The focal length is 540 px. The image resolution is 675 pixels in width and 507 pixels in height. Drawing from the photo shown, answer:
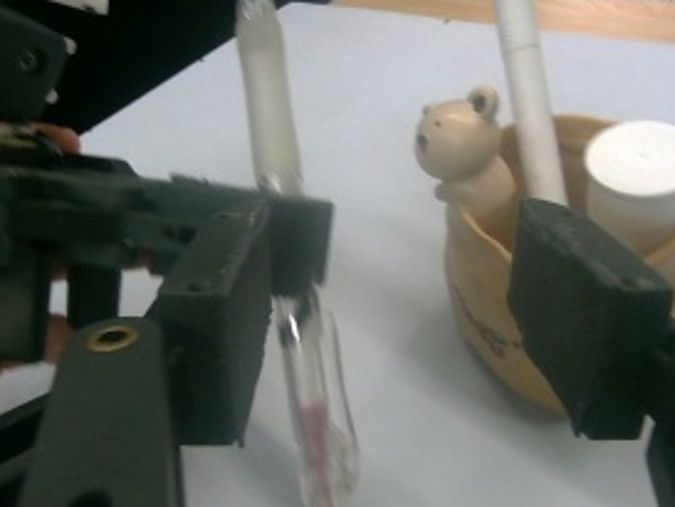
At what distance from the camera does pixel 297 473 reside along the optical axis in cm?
20.3

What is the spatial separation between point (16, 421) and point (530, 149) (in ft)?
0.522

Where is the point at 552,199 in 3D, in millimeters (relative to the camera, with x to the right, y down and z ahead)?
(70, -18, 172)

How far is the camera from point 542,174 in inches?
6.82

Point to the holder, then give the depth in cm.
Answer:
(485, 320), 17.7 cm

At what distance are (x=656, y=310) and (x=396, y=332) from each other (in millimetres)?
164

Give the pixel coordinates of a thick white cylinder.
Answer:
(641, 181)

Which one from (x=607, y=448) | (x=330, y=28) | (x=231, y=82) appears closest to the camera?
(x=607, y=448)

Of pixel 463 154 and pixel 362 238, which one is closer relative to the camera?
pixel 463 154

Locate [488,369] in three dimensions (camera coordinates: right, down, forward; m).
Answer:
(0.060, 0.046, 0.211)

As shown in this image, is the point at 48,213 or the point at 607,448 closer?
the point at 48,213

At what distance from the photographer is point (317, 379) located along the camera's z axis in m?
0.145

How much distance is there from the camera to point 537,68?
173mm

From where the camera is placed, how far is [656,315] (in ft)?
0.243

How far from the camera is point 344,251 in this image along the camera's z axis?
27.9 centimetres

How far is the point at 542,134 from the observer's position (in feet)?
0.568

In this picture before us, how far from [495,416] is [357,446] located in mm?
53

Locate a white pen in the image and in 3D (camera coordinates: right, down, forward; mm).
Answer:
[525,85], at (62, -55, 174)

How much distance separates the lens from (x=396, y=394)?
21.4cm

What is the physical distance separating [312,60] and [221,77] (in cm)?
8.4
